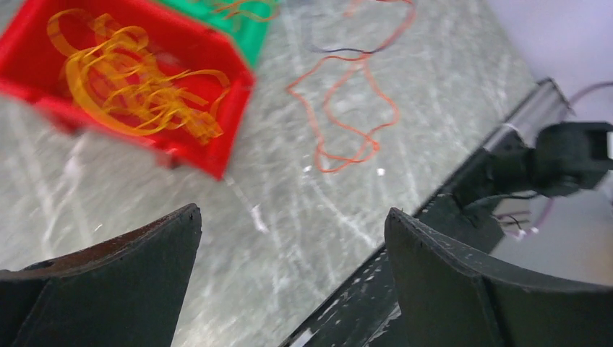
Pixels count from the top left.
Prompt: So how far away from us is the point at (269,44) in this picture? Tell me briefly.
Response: Depth: 38.7 centimeters.

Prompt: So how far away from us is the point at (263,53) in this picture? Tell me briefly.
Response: Depth: 38.1 centimeters.

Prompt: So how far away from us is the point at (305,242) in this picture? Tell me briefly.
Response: Depth: 35.9 centimeters.

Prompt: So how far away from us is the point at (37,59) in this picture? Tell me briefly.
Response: Depth: 24.6 centimeters.

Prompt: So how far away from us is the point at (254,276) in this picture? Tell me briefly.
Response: Depth: 33.0 centimeters.

